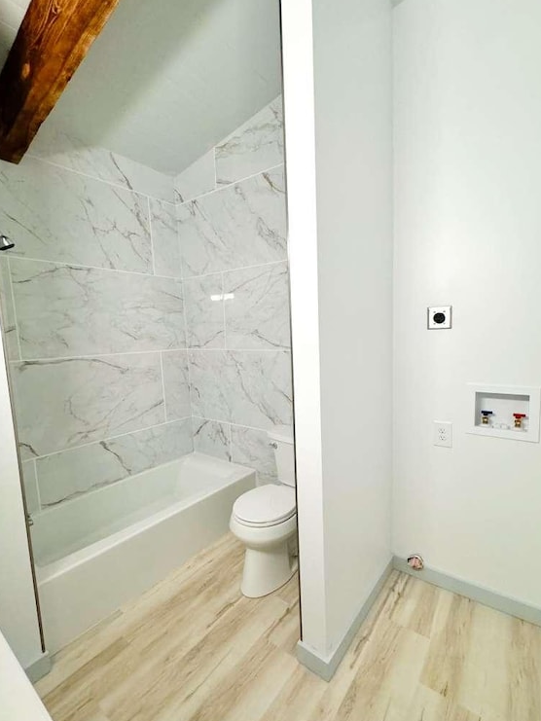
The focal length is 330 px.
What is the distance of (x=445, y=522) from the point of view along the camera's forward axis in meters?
1.54

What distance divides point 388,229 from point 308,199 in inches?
26.2

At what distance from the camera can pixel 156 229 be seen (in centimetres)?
242

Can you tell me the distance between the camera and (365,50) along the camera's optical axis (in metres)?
1.31

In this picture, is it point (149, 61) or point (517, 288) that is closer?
point (517, 288)

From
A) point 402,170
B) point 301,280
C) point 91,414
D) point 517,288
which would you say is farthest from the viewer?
point 91,414

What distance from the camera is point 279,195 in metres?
2.05

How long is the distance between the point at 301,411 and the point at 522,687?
4.10 feet

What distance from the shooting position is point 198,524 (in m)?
1.94

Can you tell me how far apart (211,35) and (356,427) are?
1897mm

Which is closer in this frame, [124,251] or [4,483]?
[4,483]

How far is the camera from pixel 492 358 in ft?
4.53

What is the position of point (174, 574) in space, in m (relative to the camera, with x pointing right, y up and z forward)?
(-0.52, -1.17, 1.78)

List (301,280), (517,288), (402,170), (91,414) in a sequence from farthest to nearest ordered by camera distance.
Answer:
(91,414) → (402,170) → (517,288) → (301,280)

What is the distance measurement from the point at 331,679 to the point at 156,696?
25.1 inches

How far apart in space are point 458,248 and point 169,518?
1.94 meters

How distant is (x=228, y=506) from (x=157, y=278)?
5.39 ft

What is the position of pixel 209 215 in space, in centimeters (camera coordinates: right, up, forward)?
(-42, 100, 237)

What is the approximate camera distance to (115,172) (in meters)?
2.20

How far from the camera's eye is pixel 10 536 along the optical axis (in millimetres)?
1220

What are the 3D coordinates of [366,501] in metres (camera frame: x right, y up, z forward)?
(0.42, -0.62, 1.42)

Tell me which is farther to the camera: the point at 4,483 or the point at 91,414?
the point at 91,414

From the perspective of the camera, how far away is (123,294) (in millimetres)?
2252
